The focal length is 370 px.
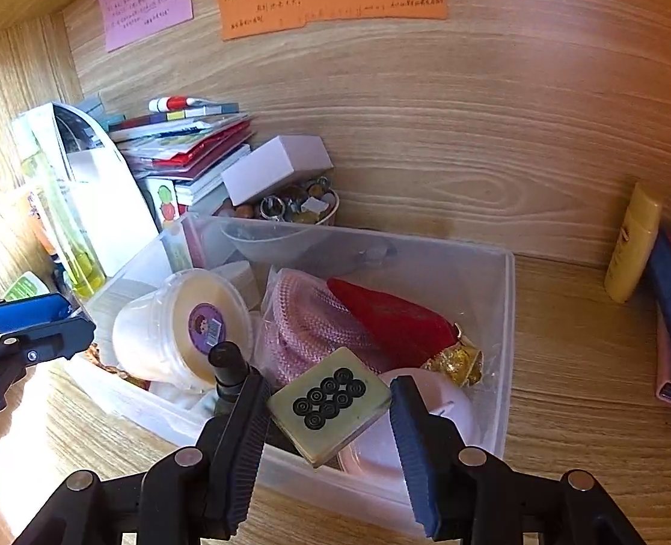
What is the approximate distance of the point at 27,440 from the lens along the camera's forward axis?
0.20 meters

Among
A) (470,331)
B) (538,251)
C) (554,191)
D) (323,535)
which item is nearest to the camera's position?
(323,535)

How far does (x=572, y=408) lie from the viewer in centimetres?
19.4

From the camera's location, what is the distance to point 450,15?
229 millimetres

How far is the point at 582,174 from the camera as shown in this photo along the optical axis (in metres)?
0.26

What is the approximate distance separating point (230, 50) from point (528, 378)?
0.38m

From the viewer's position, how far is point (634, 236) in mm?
223

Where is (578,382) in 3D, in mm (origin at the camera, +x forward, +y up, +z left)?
(209, -73, -168)

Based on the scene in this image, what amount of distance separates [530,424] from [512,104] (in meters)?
0.24

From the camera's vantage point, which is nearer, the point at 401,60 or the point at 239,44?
the point at 401,60

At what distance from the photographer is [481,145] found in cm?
28.5

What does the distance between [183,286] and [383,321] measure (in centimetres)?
10.5

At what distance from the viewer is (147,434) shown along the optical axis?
8.51 inches

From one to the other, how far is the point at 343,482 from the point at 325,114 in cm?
30.0

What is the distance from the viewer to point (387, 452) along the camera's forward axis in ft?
0.45

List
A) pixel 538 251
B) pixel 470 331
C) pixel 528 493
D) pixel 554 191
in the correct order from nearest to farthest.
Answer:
1. pixel 528 493
2. pixel 470 331
3. pixel 554 191
4. pixel 538 251

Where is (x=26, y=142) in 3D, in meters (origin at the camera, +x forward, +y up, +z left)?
(0.256, 0.136, 0.303)

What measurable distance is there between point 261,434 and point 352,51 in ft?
0.98

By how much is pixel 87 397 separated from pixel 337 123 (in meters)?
0.32

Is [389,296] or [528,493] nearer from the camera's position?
[528,493]

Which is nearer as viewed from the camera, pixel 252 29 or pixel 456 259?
pixel 456 259

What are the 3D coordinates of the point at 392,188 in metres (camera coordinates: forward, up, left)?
(0.341, 0.079, -0.054)

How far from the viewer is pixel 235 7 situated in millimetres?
276
